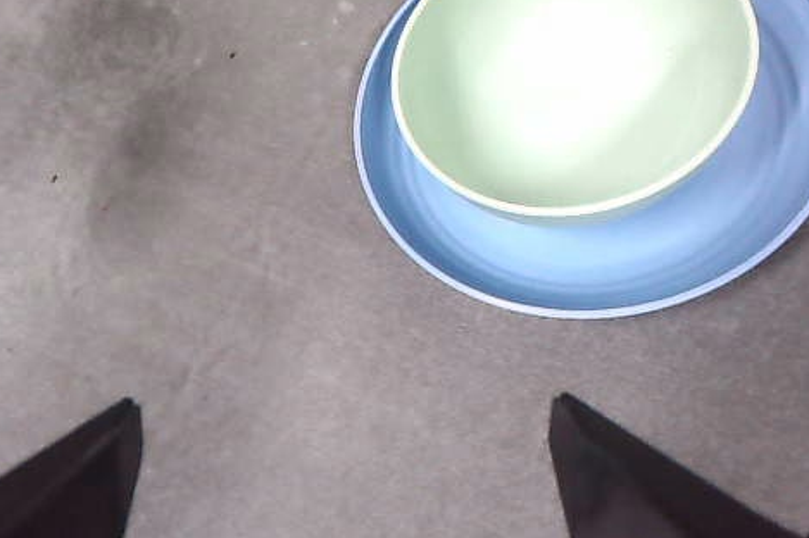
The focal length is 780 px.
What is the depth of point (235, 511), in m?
0.335
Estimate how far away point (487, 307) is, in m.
0.336
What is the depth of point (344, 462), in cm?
32.8
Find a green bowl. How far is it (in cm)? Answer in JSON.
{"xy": [575, 66], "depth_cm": 36.3}
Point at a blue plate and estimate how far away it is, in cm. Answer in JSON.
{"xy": [666, 254], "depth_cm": 31.5}
